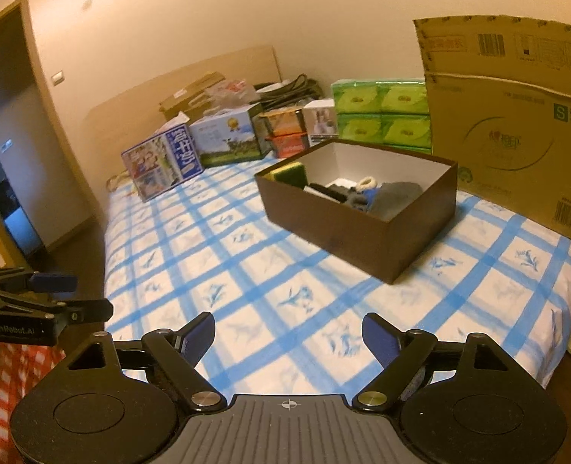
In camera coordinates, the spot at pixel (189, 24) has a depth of 145 cm.
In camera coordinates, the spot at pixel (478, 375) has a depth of 6 cm.
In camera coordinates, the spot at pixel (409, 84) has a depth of 56 cm.
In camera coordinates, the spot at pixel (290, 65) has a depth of 172 cm.
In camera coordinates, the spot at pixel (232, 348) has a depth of 38 cm.
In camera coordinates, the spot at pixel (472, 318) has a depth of 31 cm.
